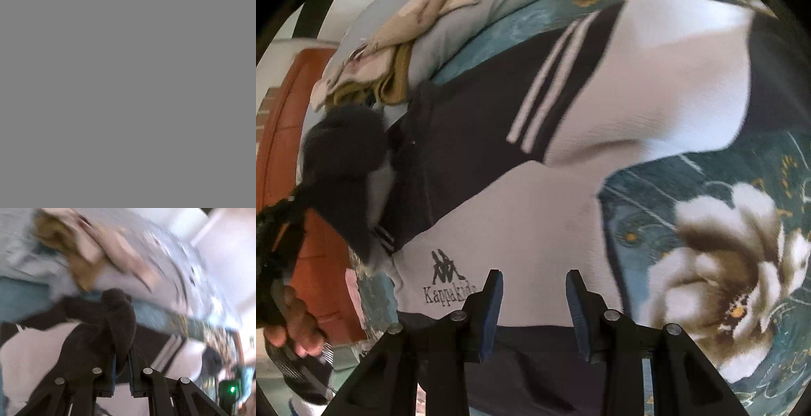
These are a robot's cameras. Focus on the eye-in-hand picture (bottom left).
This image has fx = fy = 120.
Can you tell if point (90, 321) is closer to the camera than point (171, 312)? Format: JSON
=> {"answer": true}
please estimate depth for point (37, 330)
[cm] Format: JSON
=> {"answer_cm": 21.7}
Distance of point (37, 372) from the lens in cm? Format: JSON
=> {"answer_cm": 18.0}
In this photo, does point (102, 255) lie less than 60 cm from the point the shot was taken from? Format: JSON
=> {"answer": true}
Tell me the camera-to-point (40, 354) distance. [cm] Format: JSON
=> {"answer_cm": 19.9}
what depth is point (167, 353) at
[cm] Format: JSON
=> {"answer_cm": 29.8}
